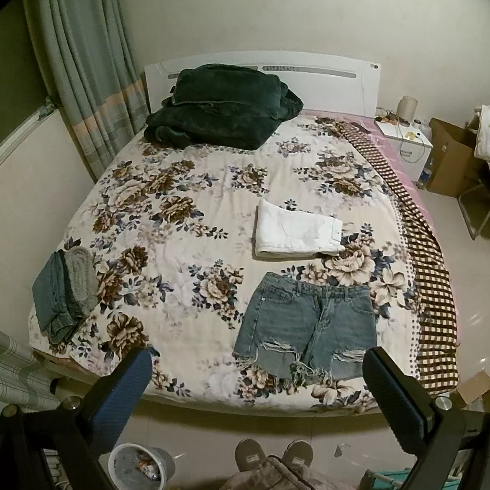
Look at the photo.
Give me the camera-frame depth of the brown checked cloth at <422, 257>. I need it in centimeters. approximately 94.5 cm
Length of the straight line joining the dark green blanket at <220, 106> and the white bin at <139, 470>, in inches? approximately 80.6 in
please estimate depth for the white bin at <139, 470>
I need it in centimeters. approximately 83.2 cm
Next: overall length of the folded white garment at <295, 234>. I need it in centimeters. approximately 35.6 cm
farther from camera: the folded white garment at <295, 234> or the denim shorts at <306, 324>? the folded white garment
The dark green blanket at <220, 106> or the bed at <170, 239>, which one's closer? the bed
